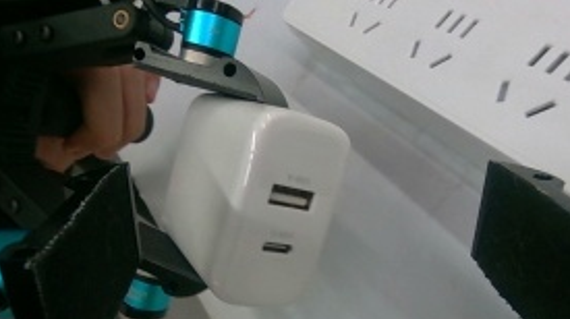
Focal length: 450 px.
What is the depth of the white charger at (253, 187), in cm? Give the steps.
True size ≈ 4.7 cm
Endpoints: (225, 298), (275, 106)
Size in pixels = √((275 − 225)² + (298 − 106)²) = 198 px
Depth = focal length × true size / size in pixels = 450 × 4.7 / 198 = 10.7 cm
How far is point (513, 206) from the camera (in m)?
0.093
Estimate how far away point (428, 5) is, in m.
0.173
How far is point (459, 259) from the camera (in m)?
0.157
